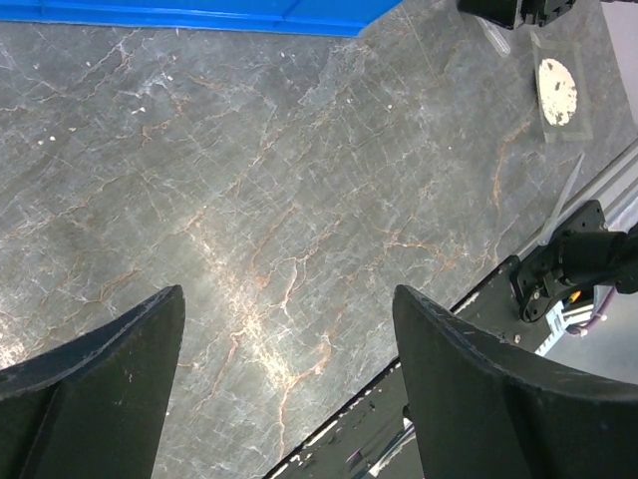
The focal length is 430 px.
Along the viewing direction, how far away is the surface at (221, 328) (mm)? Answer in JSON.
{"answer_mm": 320}
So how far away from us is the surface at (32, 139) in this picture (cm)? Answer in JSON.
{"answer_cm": 25.6}
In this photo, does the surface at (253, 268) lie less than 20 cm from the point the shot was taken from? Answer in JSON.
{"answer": false}
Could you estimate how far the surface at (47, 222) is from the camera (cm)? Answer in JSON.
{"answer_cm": 26.0}
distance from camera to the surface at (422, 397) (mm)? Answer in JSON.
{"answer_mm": 117}
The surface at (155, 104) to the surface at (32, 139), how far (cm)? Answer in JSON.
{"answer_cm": 8.1}
